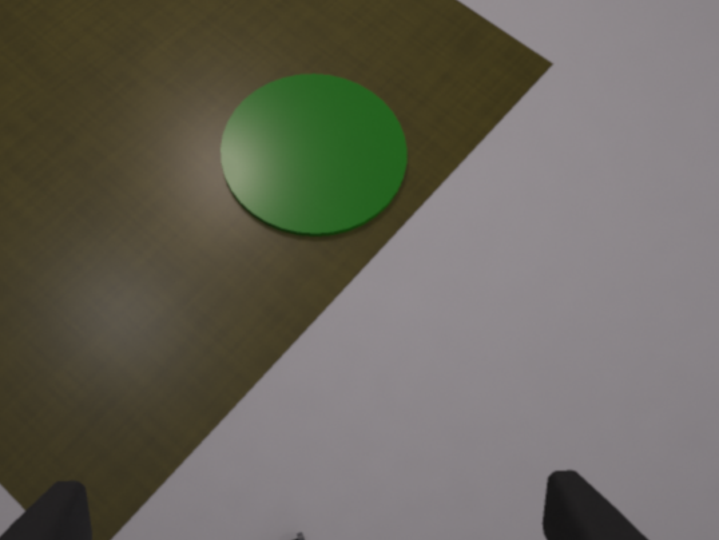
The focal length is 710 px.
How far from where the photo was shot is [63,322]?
332mm

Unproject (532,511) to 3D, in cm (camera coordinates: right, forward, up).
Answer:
(7.6, 31.6, -10.6)

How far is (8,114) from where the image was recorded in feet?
1.23

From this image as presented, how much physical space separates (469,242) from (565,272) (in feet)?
0.17

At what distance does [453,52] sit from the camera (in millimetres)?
411

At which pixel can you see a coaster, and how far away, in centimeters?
(313, 155), 37.3 centimeters

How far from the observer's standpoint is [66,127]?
373 millimetres

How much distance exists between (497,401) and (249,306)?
0.412 ft

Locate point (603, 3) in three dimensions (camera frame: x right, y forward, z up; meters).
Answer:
(0.149, 0.434, 0.163)

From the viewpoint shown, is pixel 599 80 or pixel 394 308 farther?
pixel 599 80

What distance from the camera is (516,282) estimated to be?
35.8 centimetres

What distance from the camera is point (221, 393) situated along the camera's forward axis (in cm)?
32.5

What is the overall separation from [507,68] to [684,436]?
21.7 cm

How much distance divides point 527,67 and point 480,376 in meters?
0.19

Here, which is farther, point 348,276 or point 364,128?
point 364,128

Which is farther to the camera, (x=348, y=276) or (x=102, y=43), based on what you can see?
(x=102, y=43)

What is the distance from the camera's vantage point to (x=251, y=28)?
40.7 cm

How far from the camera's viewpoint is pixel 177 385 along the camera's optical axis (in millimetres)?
325
